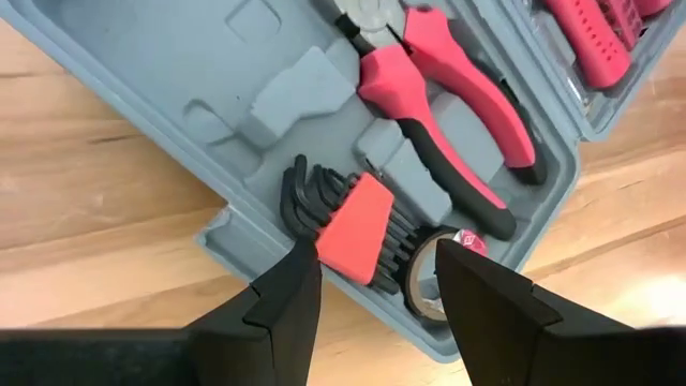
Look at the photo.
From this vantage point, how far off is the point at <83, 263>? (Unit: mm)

About 118 millimeters from the camera.

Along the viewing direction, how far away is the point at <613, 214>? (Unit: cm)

Approximately 22.6 centimeters.

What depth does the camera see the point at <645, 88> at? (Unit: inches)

Close to 8.8 inches.

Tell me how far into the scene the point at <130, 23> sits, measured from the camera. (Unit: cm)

Depth: 11.3 centimeters.

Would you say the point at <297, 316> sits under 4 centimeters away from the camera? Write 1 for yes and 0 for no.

0

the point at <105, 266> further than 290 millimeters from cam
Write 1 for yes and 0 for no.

0

